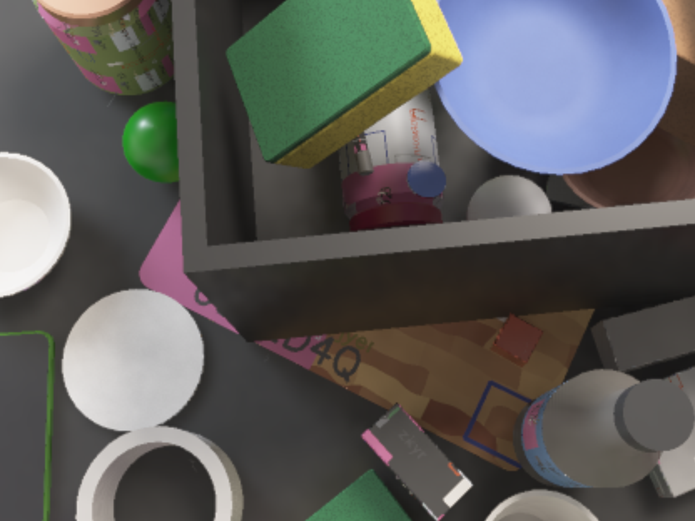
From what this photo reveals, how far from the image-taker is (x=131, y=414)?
0.63 m

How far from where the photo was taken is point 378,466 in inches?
24.57

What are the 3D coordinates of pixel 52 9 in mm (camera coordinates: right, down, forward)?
(-184, -157, 577)

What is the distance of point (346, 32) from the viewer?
0.47m

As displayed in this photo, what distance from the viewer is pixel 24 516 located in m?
0.62

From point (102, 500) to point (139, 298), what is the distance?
5.33 inches

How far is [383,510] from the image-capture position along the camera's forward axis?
23.17 inches

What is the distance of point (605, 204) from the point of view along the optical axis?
2.061 ft

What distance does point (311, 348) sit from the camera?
0.64 meters

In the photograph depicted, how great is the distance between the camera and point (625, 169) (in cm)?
64.6

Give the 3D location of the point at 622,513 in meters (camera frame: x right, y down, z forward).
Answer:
(0.178, 0.163, 0.612)

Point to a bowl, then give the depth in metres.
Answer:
(555, 50), 0.526 metres

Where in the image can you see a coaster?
(132, 359)
